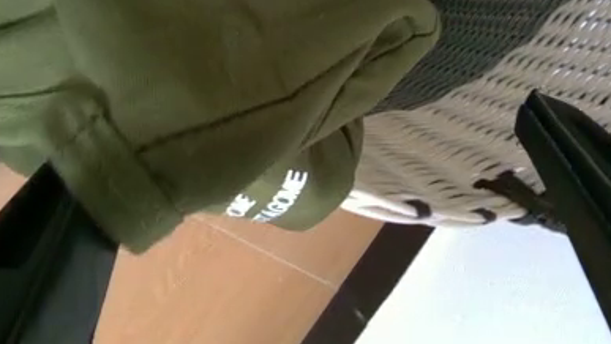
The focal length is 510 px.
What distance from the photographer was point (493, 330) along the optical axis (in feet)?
2.25

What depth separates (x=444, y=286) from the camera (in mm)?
753

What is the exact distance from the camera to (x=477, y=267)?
2.432ft

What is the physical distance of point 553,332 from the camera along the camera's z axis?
644 millimetres

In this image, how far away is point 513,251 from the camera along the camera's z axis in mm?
718
